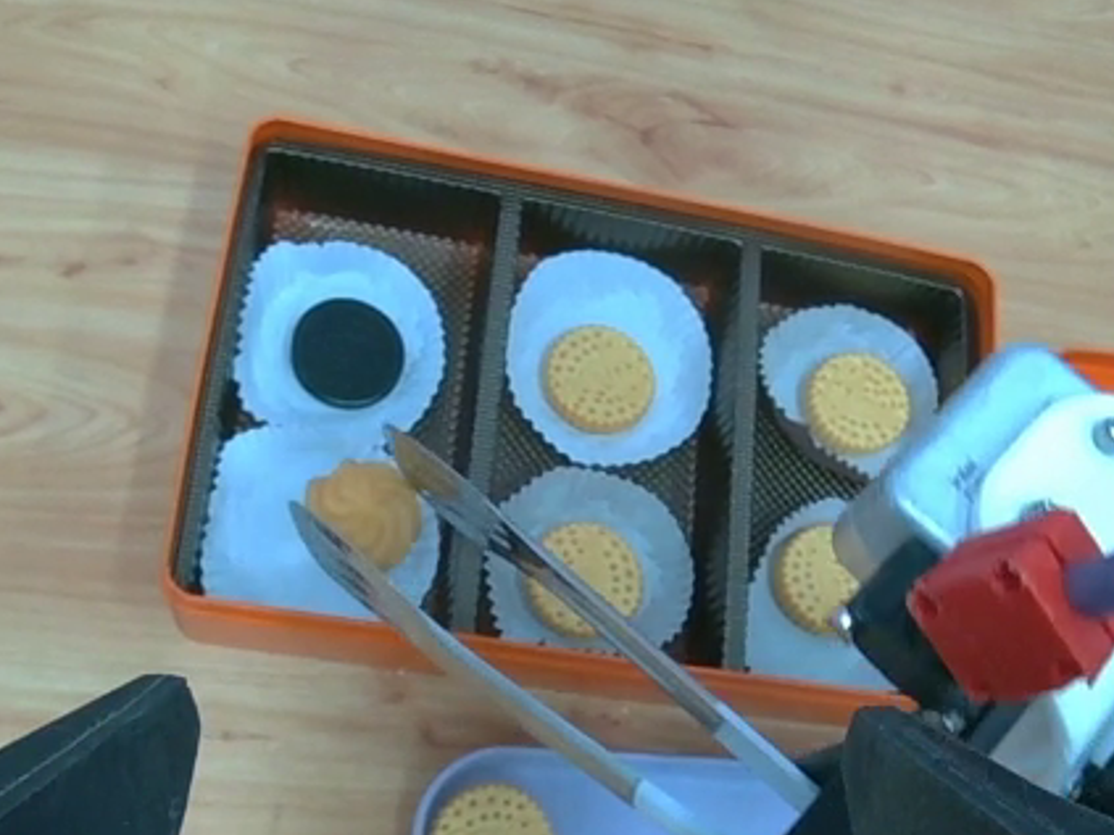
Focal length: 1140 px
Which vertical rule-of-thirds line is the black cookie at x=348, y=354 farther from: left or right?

Right.

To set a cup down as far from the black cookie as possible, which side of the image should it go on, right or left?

Right.

